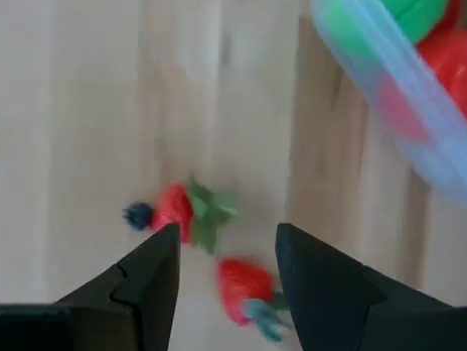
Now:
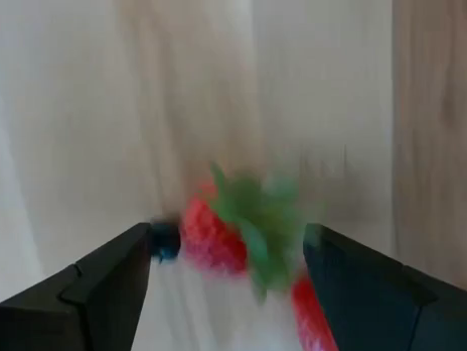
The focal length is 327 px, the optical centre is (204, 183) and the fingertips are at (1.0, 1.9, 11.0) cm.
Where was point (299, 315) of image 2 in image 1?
[225, 282]
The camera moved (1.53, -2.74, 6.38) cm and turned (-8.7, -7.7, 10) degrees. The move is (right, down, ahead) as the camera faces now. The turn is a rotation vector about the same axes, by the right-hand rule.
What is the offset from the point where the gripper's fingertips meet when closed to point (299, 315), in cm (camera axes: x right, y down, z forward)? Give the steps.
In image 1: (225, 282)
Lens distortion: small
Without the rotation = (225, 282) rotated by (8.7, 7.7, -10) degrees = (281, 223)
Parallax in y = 223 - 315 = -92 px
Pixels from centre = 223 - 183 = 40 px
Depth = (focal length * move down - pixels from centre * move ahead) / parallax = (327 * (-2.74) - 40 * 6.38) / (-92) = (-895.98 - 255.2) / (-92) = -1151.18 / (-92) = 12.5 cm
Right of the camera = (x - centre x) * depth / focal length = (299 - 204) * 12.5 / 327 = 3.6 cm
Down from the camera = (y - centre y) * depth / focal length = (315 - 183) * 12.5 / 327 = 5.0 cm
From the fingertips = (right, down, depth) - fingertips = (3.6, 5.0, 12.5) - (1.0, 1.9, 11.0) = (2.6, 3.1, 1.5) cm
Between the fingers? no
